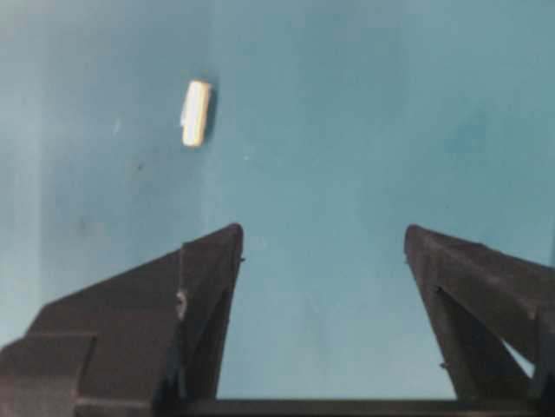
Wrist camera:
Is the spot at [280, 393] less than 50cm away from where the picture was taken?
Yes
Work out how far the spot at [270, 142] is from the camera's viewpoint. Use cm.
22.7
What is the direct line distance between the spot at [484, 130] and the spot at [91, 150], in cm?
15.8
What's the z-distance of the spot at [91, 150] from the camera, in cm?
23.0
What's the distance to the spot at [102, 182] from the camera position, in cm?
23.1
